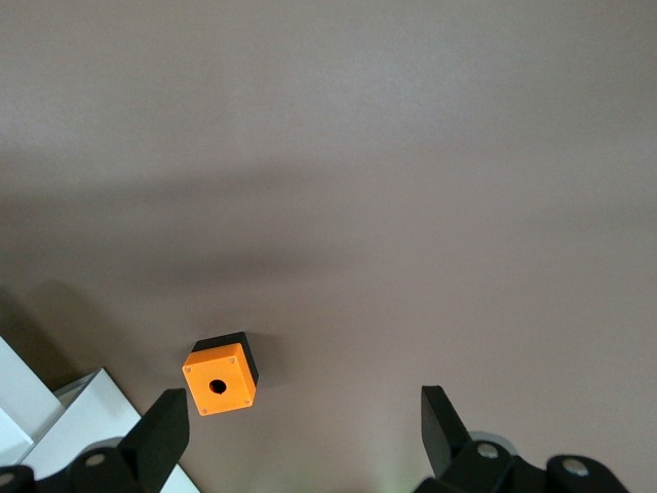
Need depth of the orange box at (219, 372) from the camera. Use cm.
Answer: It's 50.6 centimetres away.
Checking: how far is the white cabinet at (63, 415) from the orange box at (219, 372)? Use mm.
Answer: Approximately 184 millimetres.
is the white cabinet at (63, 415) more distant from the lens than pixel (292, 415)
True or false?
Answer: false
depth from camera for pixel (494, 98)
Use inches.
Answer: The depth is 18.7 inches.
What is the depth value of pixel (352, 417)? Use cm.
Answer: 60.8 centimetres.
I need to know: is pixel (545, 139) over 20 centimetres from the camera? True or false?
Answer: true
